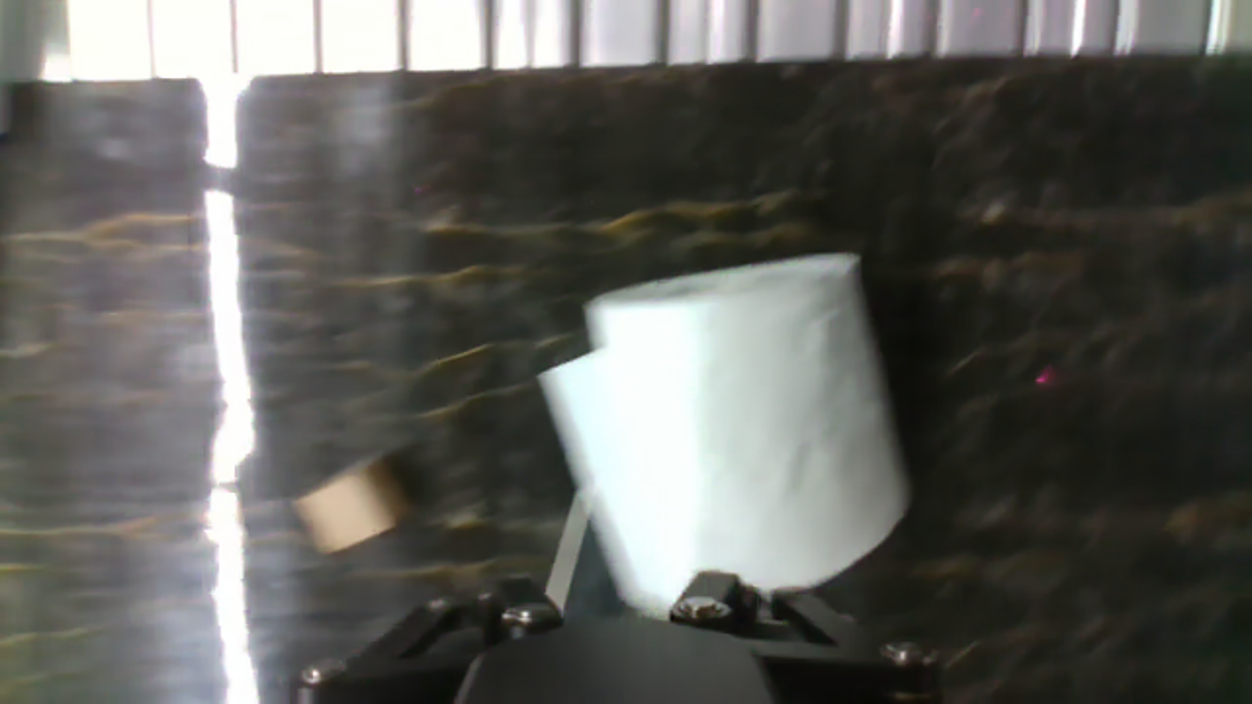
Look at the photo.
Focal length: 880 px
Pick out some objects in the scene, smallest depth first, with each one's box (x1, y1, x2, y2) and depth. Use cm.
- white paper towel roll: [544, 254, 908, 612], 34.3 cm
- small wooden block: [295, 458, 409, 553], 41.4 cm

